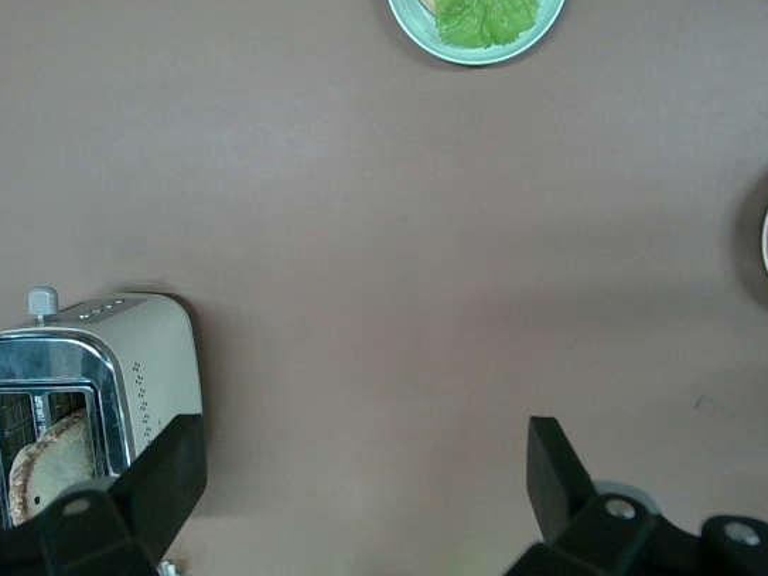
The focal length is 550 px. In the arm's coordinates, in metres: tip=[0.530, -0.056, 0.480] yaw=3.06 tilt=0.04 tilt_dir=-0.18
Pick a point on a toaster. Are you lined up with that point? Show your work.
Toaster: pixel (111, 360)
Spot straight below the gripper: (407, 261)
Error right in the image ≈ -0.265 m
Error up in the image ≈ -0.068 m
Image right, in the arm's axes = (cos(yaw), sin(yaw)) = (cos(3.06), sin(3.06)) = (-0.997, 0.082)
Image up, in the arm's axes = (-sin(yaw), cos(yaw)) = (-0.082, -0.997)
Move = error right * image right + error up * image up = -0.265 * (-0.997, 0.082) + (-0.068) * (-0.082, -0.997) = (0.270, 0.046) m
New position = tip + move = (0.530, -0.056) + (0.270, 0.046) = (0.800, -0.010) m
Distance to move = sqrt(0.270^2 + 0.046^2) = 0.274 m
Lined up (within 0.02 m)? 0.274 >= 0.02, so no
